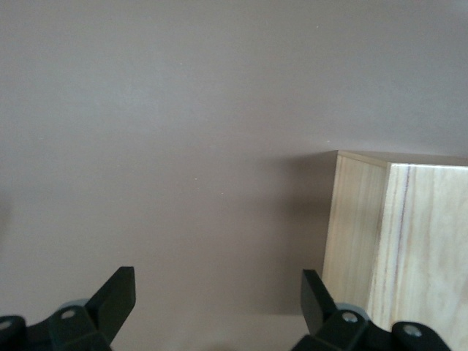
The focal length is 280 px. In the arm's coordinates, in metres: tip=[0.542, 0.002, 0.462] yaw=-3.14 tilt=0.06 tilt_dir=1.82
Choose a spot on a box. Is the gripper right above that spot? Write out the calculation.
Box: pixel (398, 242)
Where the gripper would land: (228, 176)
Error right in the image ≈ 0.263 m
Error up in the image ≈ -0.079 m
Image right, in the arm's axes = (cos(yaw), sin(yaw)) = (cos(-3.14), sin(-3.14)) = (-1.000, -0.002)
Image up, in the arm's axes = (-sin(yaw), cos(yaw)) = (0.002, -1.000)
Move = error right × image right + error up × image up = 0.263 × (-1.000, -0.002) + (-0.079) × (0.002, -1.000) = (-0.263, 0.078) m
Target = tip + move = (0.542, 0.002) + (-0.263, 0.078) = (0.279, 0.080) m
Length of the move = √((-0.263)² + 0.078²) = 0.274 m
Lined up (within 0.02 m)? 0.274 ≥ 0.02, so no
